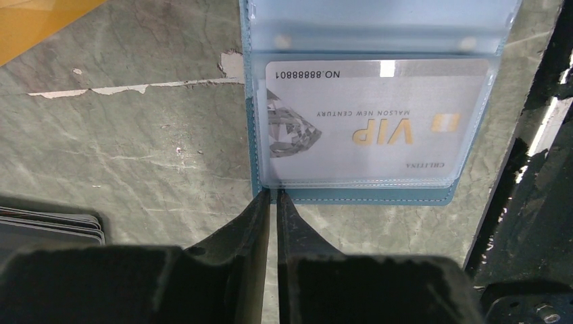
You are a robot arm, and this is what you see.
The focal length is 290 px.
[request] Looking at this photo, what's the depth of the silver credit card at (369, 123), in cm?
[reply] 12.2 centimetres.
